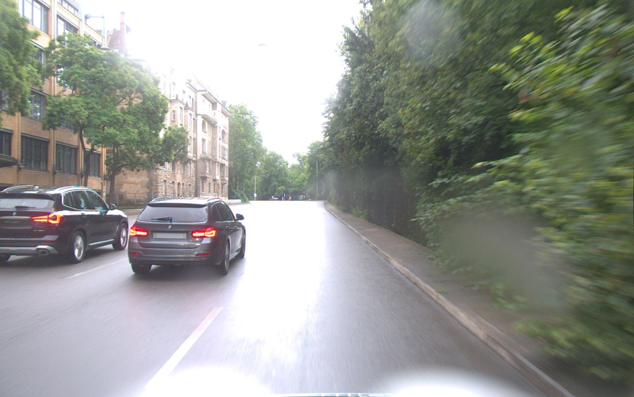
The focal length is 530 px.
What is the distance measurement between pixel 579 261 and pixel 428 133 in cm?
612

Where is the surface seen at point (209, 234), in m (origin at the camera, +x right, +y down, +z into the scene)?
(-1.92, 0.64, 9.09)

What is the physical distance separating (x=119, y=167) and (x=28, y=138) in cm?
988

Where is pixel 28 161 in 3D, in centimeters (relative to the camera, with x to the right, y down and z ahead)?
(-2600, -280, 4715)

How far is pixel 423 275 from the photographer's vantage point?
9.50 metres

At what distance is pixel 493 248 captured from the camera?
8760 mm

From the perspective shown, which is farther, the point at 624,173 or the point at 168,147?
the point at 168,147

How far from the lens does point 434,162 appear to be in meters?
11.0

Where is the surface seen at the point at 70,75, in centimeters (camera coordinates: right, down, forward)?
(-2108, -957, 4471)

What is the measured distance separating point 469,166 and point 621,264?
24.9 feet

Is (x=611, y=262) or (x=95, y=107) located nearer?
(x=611, y=262)

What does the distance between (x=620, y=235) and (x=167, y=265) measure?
701 cm

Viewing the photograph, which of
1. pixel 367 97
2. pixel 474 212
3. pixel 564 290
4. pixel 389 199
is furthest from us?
pixel 389 199

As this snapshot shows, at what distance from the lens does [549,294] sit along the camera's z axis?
411 centimetres

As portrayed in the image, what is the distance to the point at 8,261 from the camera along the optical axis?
10143 mm

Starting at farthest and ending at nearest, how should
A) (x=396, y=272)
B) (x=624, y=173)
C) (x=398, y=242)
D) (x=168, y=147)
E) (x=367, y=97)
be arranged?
(x=168, y=147)
(x=367, y=97)
(x=398, y=242)
(x=396, y=272)
(x=624, y=173)

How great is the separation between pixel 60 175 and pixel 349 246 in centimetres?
4481

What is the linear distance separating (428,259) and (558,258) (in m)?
7.81

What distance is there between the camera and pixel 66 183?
53611 millimetres

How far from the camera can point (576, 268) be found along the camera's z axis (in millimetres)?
3728

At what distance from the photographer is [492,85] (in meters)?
8.75

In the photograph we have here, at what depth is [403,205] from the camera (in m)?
18.1

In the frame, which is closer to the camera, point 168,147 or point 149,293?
point 149,293
